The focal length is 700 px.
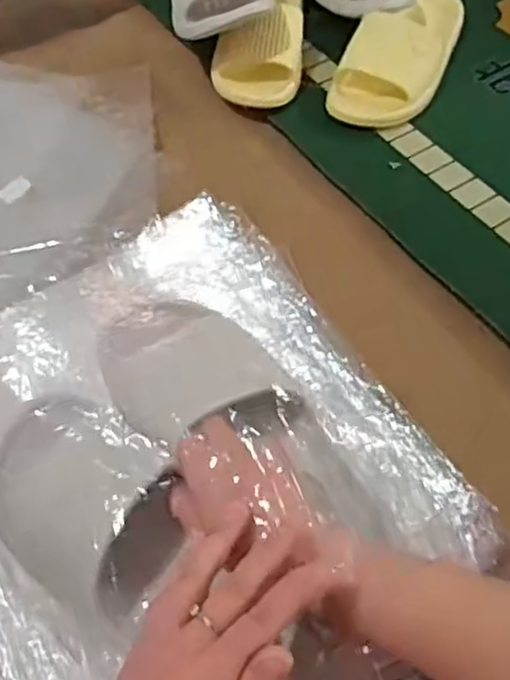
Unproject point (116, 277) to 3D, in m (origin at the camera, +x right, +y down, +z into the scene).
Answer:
(-0.125, -0.056, 0.618)

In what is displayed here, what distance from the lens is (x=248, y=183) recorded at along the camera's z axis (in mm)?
740

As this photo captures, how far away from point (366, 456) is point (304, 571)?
16.9 centimetres

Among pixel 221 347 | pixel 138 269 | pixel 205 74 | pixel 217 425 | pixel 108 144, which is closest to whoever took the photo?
pixel 217 425

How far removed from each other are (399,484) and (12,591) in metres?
0.281

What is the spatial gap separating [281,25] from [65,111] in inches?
10.37

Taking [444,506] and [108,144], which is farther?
[108,144]

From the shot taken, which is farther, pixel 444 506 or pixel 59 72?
pixel 59 72

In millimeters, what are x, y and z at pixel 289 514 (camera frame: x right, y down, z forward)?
(19, 97, 389)

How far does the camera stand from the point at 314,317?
59.9 cm

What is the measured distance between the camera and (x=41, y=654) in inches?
17.68

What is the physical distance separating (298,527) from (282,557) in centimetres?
2.0

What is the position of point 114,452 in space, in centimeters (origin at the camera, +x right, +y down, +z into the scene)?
(-8.6, 6.9, 41.9)

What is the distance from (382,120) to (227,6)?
211 millimetres

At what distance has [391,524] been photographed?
47.4 cm

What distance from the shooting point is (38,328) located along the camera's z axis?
23.01 inches

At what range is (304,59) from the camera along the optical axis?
0.851 metres

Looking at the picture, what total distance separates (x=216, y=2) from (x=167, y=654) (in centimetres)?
67.1

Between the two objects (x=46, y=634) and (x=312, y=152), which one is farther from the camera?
(x=312, y=152)

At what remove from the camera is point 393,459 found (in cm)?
51.5

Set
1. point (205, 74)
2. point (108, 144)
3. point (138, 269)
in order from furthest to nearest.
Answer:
point (205, 74)
point (108, 144)
point (138, 269)

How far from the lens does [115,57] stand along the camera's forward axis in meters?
0.858

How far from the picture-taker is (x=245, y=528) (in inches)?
15.10
